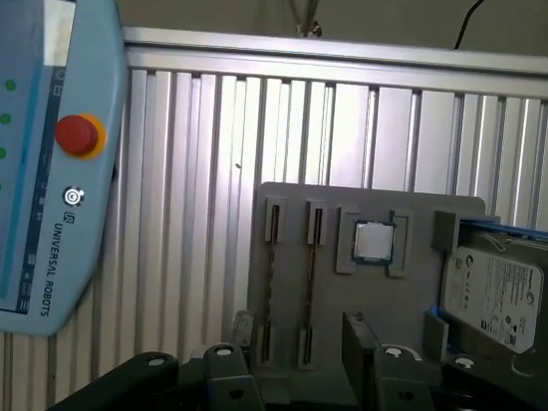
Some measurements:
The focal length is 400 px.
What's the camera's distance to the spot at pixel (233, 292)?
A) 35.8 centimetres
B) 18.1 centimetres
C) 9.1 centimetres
A
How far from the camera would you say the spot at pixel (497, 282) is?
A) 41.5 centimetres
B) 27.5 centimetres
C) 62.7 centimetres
B
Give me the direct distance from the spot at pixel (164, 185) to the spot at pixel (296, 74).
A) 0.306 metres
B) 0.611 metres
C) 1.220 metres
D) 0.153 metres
D
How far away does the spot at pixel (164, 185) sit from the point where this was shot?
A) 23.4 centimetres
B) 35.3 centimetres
B
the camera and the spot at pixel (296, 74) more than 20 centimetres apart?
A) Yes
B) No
A
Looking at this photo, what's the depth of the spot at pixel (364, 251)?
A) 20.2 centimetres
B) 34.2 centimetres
B
